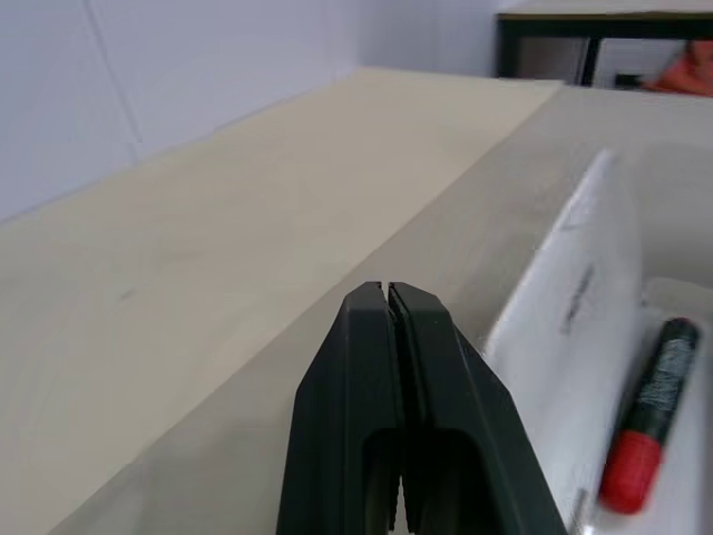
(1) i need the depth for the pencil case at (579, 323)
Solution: Estimated at 19.6 cm.
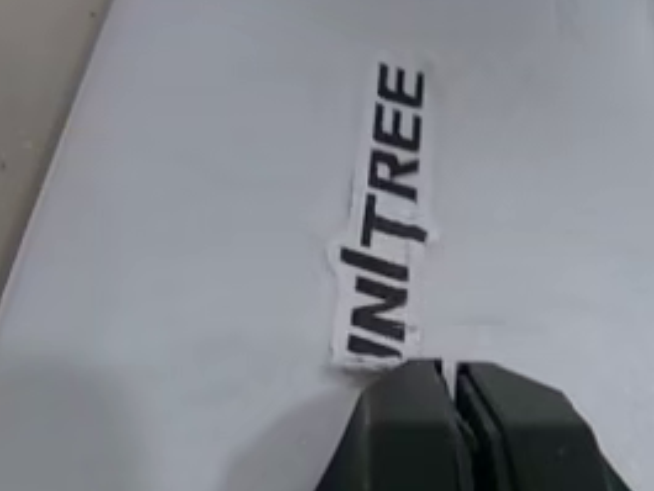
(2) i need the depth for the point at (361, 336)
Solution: Estimated at 10.8 cm.
